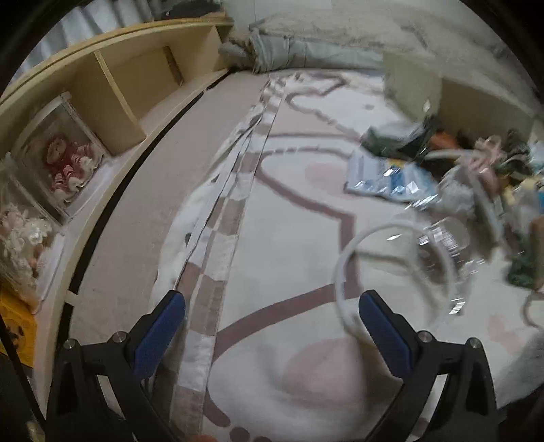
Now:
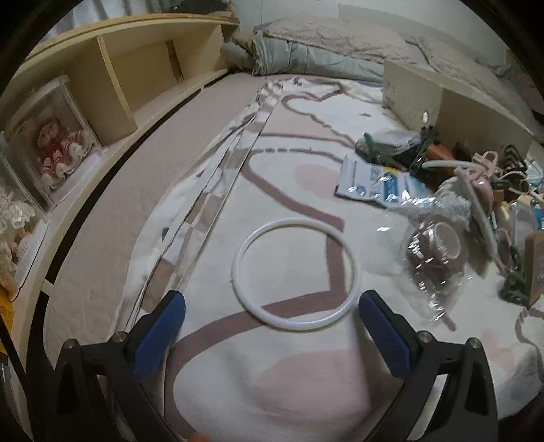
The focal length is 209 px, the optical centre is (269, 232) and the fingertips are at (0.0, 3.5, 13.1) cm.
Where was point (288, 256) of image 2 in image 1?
[305, 253]
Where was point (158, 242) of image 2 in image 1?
[182, 247]
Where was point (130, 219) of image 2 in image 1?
[151, 227]
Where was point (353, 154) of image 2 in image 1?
[359, 150]
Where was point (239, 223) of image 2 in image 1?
[258, 224]
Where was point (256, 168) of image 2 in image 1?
[268, 170]
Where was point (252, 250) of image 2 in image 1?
[272, 249]
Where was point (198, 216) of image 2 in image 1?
[219, 220]
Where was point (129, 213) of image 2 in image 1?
[149, 221]
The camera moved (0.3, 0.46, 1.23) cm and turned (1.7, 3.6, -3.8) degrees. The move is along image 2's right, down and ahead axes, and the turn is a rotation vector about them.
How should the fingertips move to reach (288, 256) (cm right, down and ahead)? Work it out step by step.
Match in image 1: (305, 253)
Lens distortion: small
Without the rotation = (305, 253) rotated by (-1.7, -3.6, 3.8) degrees = (290, 261)
Disparity in y = 261 − 256 = 5 px, too small to triangulate
Depth ≈ 13.4 cm
Right of the camera = (x − centre x) × depth / focal length = (288 − 269) × 13.4 / 209 = 1.2 cm
Down from the camera = (y − centre y) × depth / focal length = (256 − 232) × 13.4 / 209 = 1.5 cm
From the fingertips = (right, down, depth) − fingertips = (1.2, 1.5, 13.4) − (0.0, 3.5, 13.1) = (1.2, -2.0, 0.3) cm
Between the fingers? maybe
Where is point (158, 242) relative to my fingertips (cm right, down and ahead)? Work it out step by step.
Match in image 1: (182, 247)
Lens distortion: too large to triangulate
Depth ≈ 13.7 cm
Right of the camera ≈ -8.1 cm
Down from the camera ≈ 0.7 cm
From the fingertips = (right, down, depth) − fingertips = (-8.1, 0.7, 13.7) − (0.0, 3.5, 13.1) = (-8.1, -2.8, 0.6) cm
Between the fingers? no
